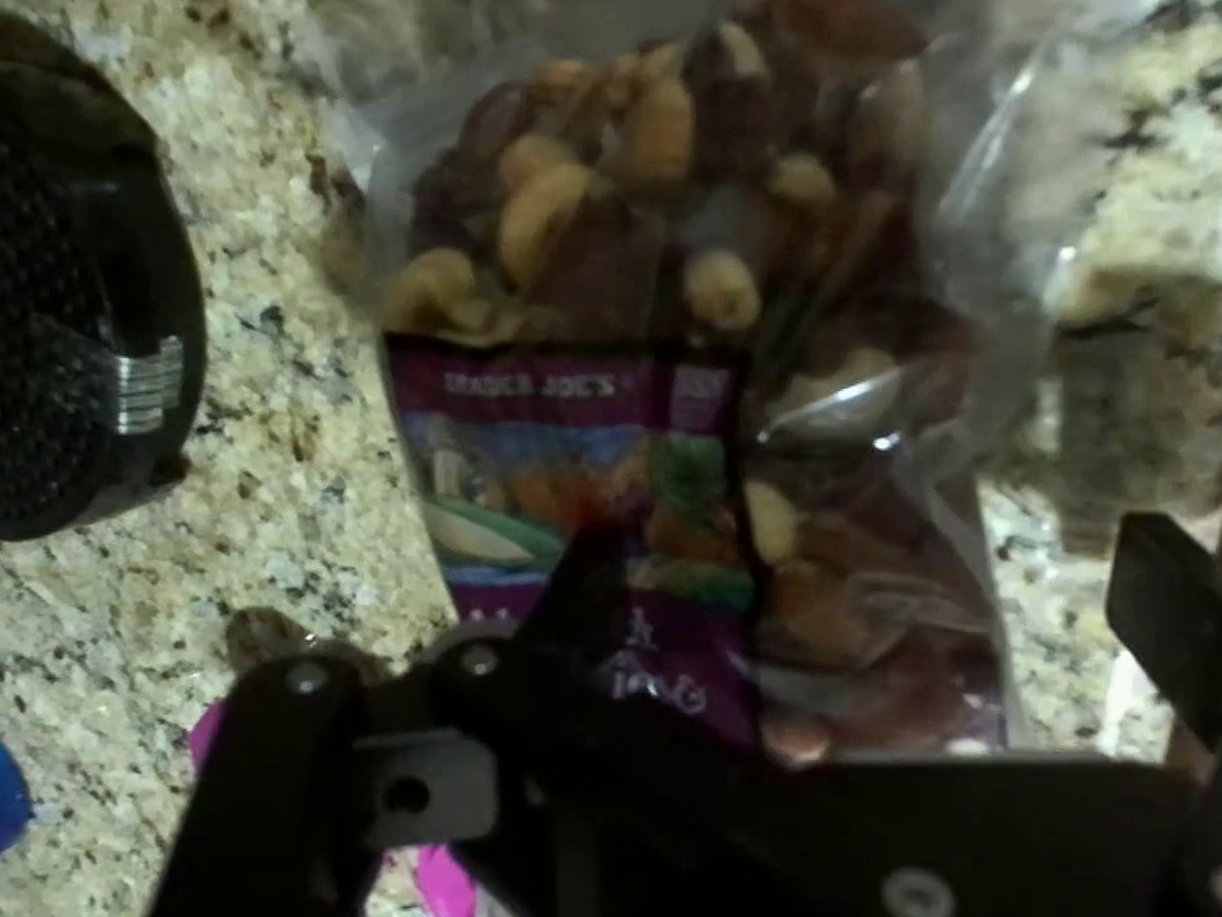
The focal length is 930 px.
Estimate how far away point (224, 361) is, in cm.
24.9
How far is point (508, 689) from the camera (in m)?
0.104
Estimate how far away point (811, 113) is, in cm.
14.9
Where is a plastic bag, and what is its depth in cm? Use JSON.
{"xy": [717, 259], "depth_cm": 15.0}
